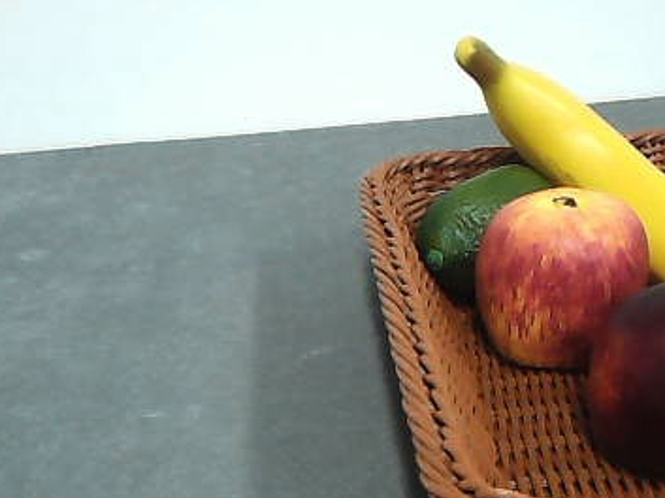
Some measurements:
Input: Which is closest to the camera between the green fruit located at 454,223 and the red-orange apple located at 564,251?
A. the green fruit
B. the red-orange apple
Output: B. the red-orange apple
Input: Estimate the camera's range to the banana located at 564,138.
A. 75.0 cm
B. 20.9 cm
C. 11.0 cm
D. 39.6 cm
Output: D. 39.6 cm
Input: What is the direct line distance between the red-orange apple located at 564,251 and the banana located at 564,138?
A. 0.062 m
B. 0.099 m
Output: B. 0.099 m
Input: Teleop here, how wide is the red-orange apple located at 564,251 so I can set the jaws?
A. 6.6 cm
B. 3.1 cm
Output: A. 6.6 cm
